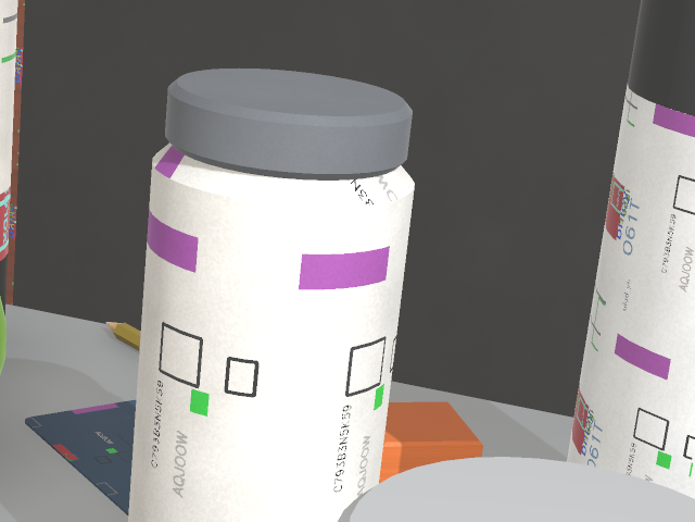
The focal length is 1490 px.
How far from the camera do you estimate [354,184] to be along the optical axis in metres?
0.34

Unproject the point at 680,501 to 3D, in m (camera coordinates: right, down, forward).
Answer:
(0.048, 0.035, 0.215)

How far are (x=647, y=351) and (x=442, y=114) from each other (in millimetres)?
541

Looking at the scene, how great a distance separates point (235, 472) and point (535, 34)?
550 mm

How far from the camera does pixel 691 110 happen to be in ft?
1.10

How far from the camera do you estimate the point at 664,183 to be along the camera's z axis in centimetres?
34.5

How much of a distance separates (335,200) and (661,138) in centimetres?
7.7

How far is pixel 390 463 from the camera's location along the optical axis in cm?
45.0

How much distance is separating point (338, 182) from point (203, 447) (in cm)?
7.2

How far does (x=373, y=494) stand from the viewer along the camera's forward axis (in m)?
0.21

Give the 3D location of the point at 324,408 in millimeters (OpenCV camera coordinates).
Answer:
(-6, 35, 354)

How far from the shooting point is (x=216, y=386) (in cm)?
35.0

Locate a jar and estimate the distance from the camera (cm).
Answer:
(269,297), 34.2 cm

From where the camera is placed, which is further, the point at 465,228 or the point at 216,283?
the point at 465,228

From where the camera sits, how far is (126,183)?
0.95 meters

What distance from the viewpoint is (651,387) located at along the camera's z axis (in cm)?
35.4

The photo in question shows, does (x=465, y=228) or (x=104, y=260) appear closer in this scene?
(x=465, y=228)
